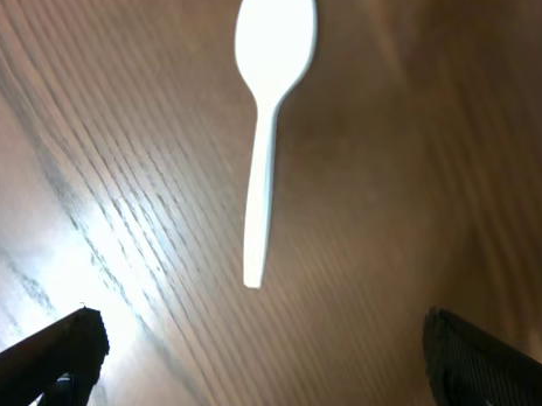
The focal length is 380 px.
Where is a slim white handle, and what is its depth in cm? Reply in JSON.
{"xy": [263, 151], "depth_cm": 20.5}
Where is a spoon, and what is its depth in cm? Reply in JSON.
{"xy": [276, 22], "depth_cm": 19.4}
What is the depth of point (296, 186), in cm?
21.0
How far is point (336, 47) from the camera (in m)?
0.199
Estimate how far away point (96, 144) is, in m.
0.203
